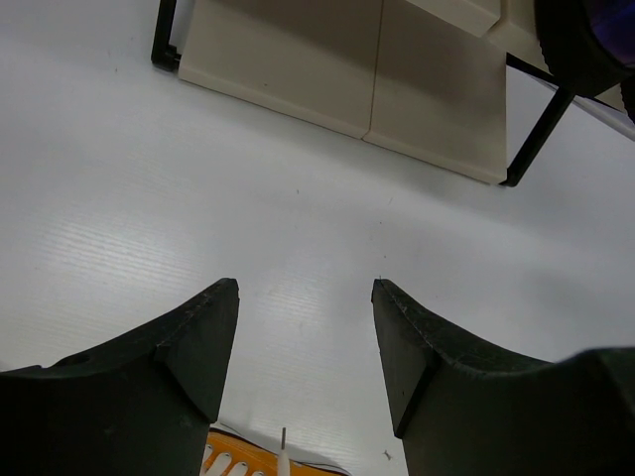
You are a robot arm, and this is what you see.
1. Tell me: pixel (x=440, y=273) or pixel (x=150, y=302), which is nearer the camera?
Pixel (x=150, y=302)
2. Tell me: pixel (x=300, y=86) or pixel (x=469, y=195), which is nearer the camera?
Pixel (x=300, y=86)
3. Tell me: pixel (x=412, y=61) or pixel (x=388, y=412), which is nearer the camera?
Pixel (x=388, y=412)
